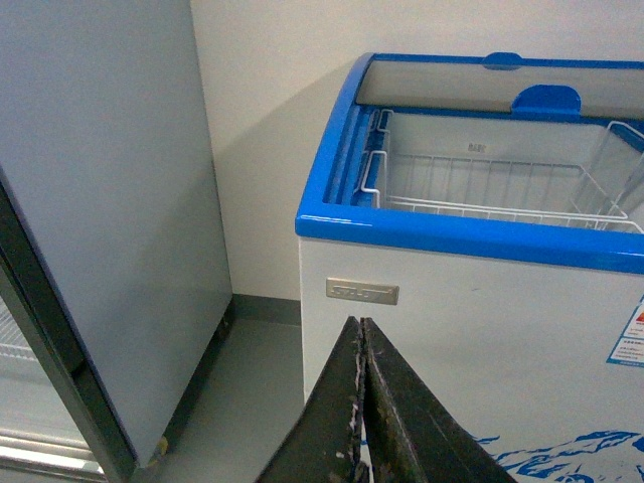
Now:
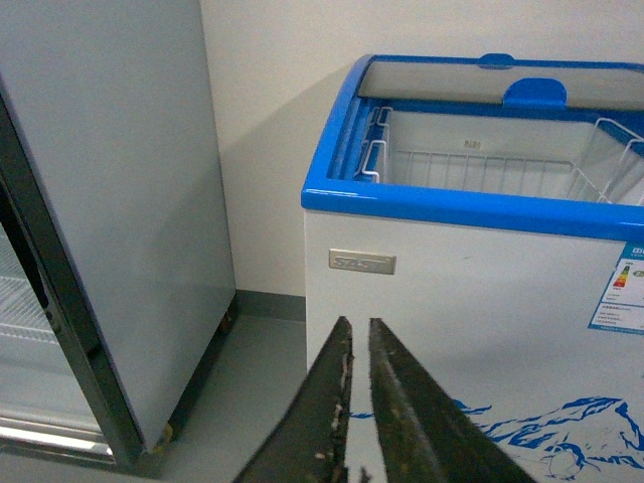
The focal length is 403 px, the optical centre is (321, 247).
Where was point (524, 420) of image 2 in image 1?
[534, 450]
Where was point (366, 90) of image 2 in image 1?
[366, 96]
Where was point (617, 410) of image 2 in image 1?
[634, 444]
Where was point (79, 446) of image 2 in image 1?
[69, 465]
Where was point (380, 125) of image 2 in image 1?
[381, 131]
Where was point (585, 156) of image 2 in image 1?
[595, 161]
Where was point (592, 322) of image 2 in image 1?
[611, 357]
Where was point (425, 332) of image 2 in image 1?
[428, 363]
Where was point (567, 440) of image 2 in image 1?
[579, 471]
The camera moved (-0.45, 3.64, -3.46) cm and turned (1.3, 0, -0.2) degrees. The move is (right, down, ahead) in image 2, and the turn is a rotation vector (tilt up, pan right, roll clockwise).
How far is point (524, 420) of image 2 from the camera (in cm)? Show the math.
In image 1: (534, 450)
Lens distortion: small
Corrected for the turn = (534, 450) rotated by (-1.3, 0, 0.2) degrees = (536, 462)
Disparity in y = 462 - 420 = 42 px
Pixels from centre = 462 - 247 = 215 px
Depth = (focal length × move down - pixels from centre × move ahead) / disparity = (403 × 3.64 - 215 × (-3.46)) / 42 = (1466.92 - (-743.9)) / 42 = 2210.82 / 42 = 52.6 cm
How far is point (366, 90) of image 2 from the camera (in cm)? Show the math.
In image 1: (366, 96)
Lens distortion: small
Corrected for the turn = (366, 96) rotated by (-1.3, 0, 0.2) degrees = (366, 106)
Disparity in y = 106 - 90 = 16 px
Pixels from centre = 106 - 247 = -141 px
Depth = (focal length × move down - pixels from centre × move ahead) / disparity = (403 × 3.64 - (-141) × (-3.46)) / 16 = (1466.92 - 487.86) / 16 = 979.06 / 16 = 61.2 cm
